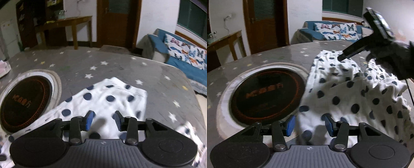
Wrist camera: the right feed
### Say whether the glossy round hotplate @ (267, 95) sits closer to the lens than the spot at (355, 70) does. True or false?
True.

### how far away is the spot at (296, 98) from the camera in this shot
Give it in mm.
It's roughly 223 mm from the lens.

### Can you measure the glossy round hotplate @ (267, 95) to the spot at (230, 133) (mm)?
Roughly 128 mm in a straight line.

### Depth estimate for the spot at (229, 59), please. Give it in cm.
Its depth is about 167.3 cm.

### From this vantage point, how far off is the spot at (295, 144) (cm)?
The spot at (295, 144) sits about 13.9 cm away.

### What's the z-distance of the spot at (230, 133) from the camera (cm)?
14.0 cm from the camera.

